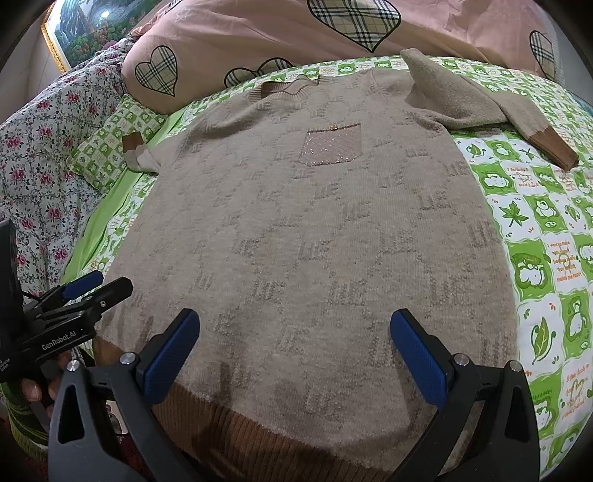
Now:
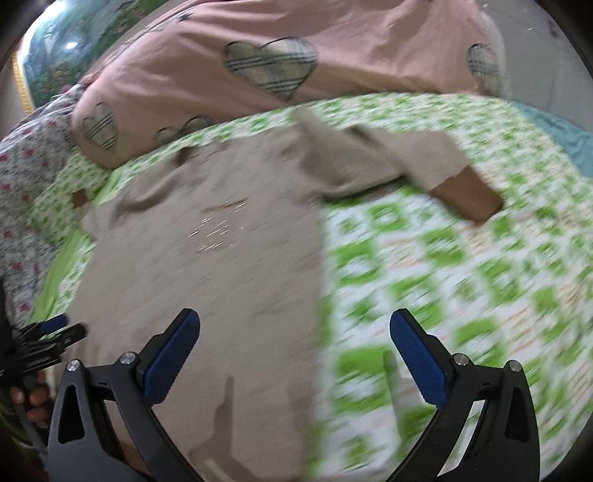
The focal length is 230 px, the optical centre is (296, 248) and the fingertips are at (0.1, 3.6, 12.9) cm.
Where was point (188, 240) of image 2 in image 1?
[294, 157]
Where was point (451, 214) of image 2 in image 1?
[545, 159]
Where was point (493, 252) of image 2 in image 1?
[578, 192]
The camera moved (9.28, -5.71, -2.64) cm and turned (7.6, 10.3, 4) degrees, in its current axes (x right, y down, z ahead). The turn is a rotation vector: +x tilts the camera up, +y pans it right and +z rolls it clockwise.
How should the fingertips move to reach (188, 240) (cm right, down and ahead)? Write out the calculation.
In image 1: (294, 157)
Lens distortion: too large to triangulate
Estimated depth ≈ 27.5 cm
Right of the camera ≈ -14.0 cm
Down from the camera ≈ -1.0 cm
From the fingertips = (right, down, depth) - fingertips = (-14.0, -1.0, 27.5) - (0.1, 3.6, 12.9) = (-14.1, -4.6, 14.6) cm
Would closing now pinch that exact spot? no
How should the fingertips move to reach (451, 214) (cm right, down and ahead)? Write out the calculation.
In image 1: (545, 159)
Lens distortion: too large to triangulate
Estimated depth ≈ 19.8 cm
Right of the camera ≈ 16.3 cm
Down from the camera ≈ -3.5 cm
From the fingertips = (right, down, depth) - fingertips = (16.3, -3.5, 19.8) - (0.1, 3.6, 12.9) = (16.2, -7.1, 6.9) cm
Would closing now pinch that exact spot? no
